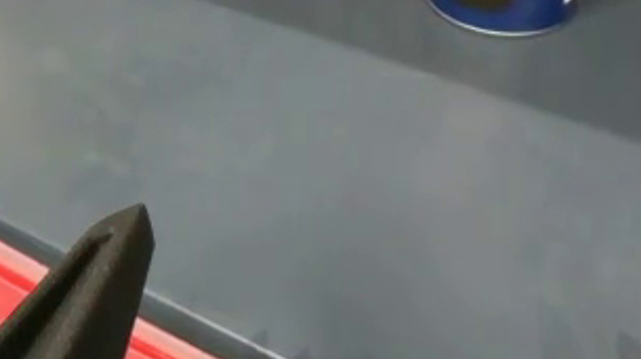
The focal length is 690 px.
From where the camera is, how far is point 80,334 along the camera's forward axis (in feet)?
0.303

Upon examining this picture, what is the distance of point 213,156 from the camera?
245 mm

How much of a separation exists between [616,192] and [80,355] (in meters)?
0.200

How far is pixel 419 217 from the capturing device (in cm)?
23.1

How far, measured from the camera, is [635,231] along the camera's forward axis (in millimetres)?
226

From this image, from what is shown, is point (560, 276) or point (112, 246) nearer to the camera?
point (112, 246)

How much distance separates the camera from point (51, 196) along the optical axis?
23.0 cm

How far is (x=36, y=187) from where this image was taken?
232mm

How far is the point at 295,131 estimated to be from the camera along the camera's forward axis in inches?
10.02

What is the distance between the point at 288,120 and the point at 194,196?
0.047 m

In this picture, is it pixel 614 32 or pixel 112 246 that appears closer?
pixel 112 246

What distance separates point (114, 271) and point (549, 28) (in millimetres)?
240

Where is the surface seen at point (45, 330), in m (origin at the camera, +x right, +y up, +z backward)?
(-0.036, -0.020, -0.092)

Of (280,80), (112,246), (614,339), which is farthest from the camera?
(280,80)

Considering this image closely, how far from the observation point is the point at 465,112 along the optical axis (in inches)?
10.37

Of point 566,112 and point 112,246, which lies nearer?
point 112,246

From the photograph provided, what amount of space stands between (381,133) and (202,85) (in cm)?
7.0

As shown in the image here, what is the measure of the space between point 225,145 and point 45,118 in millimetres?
64

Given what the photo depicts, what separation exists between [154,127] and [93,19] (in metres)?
0.066

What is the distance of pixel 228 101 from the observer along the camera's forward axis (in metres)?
0.262

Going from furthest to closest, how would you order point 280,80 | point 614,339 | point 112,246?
point 280,80 > point 614,339 > point 112,246

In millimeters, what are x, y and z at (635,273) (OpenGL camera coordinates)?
(102, -30, -215)

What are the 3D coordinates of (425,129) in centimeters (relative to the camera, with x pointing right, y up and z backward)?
(3.9, 1.8, -25.7)
